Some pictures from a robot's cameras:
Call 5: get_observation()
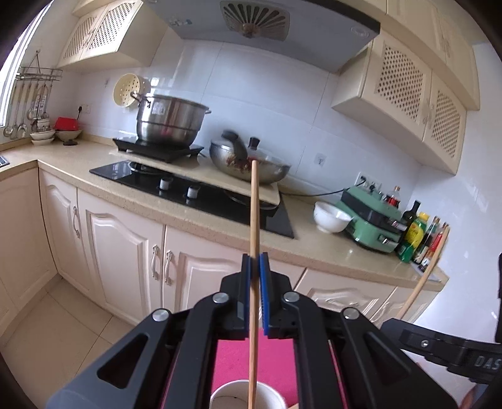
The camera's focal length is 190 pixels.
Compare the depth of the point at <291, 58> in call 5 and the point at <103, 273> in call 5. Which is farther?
point at <291, 58> in call 5
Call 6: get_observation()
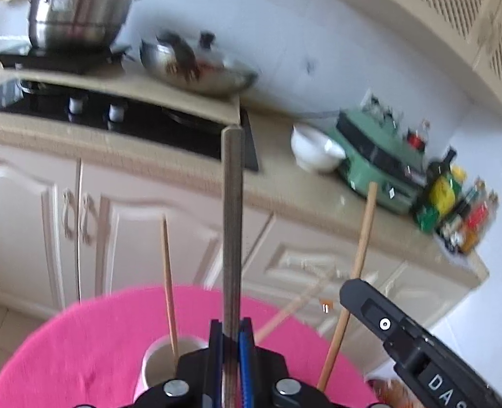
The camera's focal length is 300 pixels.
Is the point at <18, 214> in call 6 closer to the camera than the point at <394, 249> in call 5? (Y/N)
Y.
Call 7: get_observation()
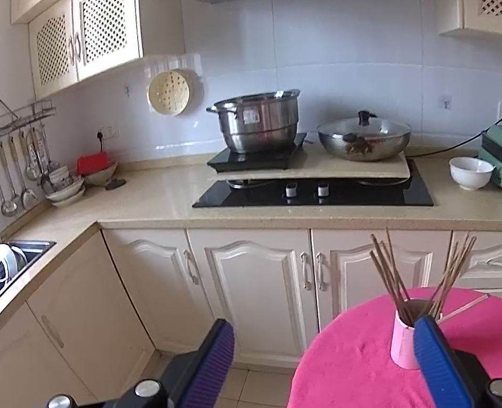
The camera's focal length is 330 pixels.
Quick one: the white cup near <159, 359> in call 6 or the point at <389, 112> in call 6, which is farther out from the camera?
point at <389, 112> in call 6
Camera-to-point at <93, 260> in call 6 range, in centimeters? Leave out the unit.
67.7
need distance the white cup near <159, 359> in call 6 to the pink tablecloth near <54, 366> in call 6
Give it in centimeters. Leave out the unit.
15.3
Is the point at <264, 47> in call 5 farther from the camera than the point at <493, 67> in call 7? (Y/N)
N.
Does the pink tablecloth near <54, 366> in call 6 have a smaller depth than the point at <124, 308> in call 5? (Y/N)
Y.
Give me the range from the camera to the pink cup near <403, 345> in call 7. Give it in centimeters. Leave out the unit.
46.3
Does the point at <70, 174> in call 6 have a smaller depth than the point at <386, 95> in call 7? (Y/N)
Y.
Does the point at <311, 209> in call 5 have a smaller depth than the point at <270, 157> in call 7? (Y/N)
Y.
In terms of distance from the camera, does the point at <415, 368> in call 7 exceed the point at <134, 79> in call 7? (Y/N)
N.
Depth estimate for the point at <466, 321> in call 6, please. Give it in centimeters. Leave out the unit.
81.4
